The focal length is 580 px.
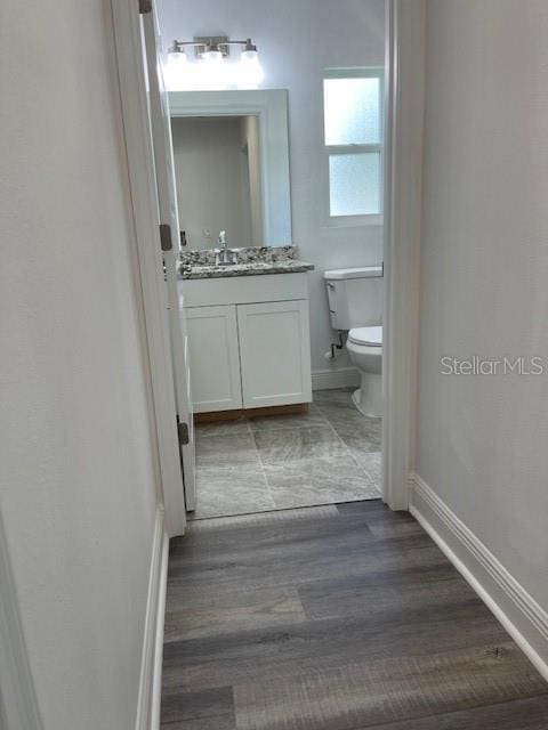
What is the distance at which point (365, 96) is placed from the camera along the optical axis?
3445 millimetres

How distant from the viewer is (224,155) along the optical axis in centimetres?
333

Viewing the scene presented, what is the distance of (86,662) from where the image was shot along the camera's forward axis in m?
0.76

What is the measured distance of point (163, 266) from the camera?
6.41 feet

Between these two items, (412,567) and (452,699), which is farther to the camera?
(412,567)

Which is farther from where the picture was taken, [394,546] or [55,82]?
[394,546]

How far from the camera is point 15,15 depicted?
2.17 feet

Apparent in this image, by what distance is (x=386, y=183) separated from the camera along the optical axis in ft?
6.58

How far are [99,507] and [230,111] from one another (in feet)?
9.37

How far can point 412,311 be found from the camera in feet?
6.77

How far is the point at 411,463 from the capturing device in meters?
2.21

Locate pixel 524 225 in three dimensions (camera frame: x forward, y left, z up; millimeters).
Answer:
(1367, -591, 330)

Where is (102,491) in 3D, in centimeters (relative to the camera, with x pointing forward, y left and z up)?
(97, 29, -21)

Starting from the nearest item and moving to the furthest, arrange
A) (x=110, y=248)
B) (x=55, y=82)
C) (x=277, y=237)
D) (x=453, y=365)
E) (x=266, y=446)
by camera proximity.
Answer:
(x=55, y=82)
(x=110, y=248)
(x=453, y=365)
(x=266, y=446)
(x=277, y=237)

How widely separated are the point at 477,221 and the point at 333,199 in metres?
2.06

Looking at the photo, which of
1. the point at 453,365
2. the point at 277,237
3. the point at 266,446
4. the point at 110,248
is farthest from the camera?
the point at 277,237

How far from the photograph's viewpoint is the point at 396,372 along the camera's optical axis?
2121 millimetres

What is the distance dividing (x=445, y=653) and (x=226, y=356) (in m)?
1.90

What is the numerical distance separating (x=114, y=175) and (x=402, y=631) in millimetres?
1469

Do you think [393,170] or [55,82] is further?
[393,170]

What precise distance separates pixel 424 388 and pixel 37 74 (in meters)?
1.64

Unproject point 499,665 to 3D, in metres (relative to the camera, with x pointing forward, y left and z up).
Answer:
(1.45, -0.56, -0.75)

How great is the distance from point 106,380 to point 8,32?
2.05 feet
